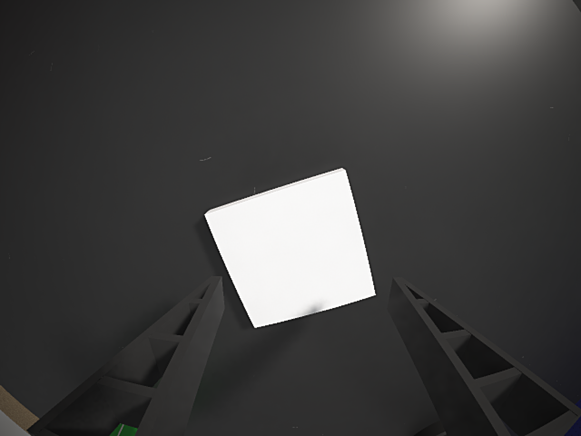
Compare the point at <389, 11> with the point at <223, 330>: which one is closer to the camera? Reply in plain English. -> In this photo, of the point at <389, 11> and the point at <223, 330>, the one closer to the camera is the point at <389, 11>.
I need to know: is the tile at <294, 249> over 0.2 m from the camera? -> no
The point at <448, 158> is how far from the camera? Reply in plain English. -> The z-distance from the camera to the point at <448, 158> is 0.151 m.
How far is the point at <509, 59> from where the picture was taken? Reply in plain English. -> The photo places the point at <509, 59> at a depth of 0.130 m.
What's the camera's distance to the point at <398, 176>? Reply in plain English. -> The depth at the point at <398, 176> is 0.155 m.
